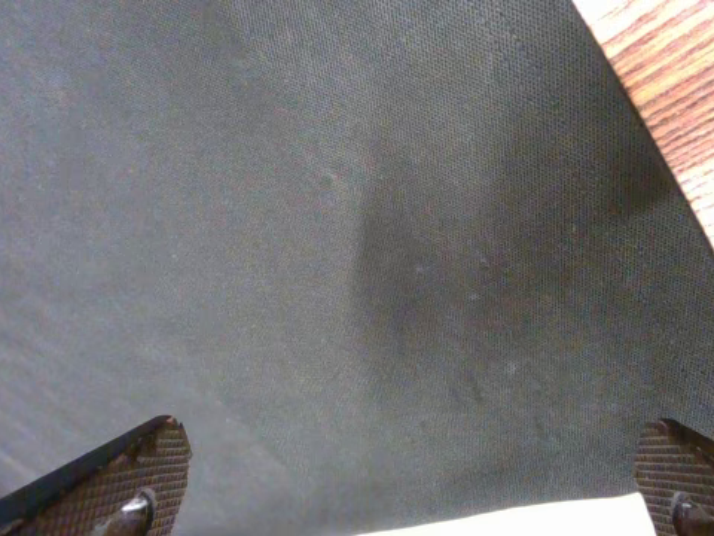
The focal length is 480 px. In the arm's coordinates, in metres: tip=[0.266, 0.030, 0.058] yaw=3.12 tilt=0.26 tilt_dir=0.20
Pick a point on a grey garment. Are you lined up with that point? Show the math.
Grey garment: pixel (322, 235)
Spot straight below the gripper: (466, 280)
Gap right in the picture ≈ -0.048 m
Gap up in the picture ≈ 0.009 m
Picture right, in the arm's axes = (cos(yaw), sin(yaw)) = (cos(3.12), sin(3.12)) = (-1.000, 0.022)
Picture up, in the arm's axes = (-sin(yaw), cos(yaw)) = (-0.022, -1.000)
Move = gap right × picture right + gap up × picture up = -0.048 × (-1.000, 0.022) + 0.009 × (-0.022, -1.000) = (0.048, -0.010) m
New position = tip + move = (0.266, 0.030) + (0.048, -0.010) = (0.314, 0.020) m
Distance to move = √(0.048² + (-0.010)²) = 0.049 m
Lined up (within 0.02 m)? 0.049 ≥ 0.02, so no
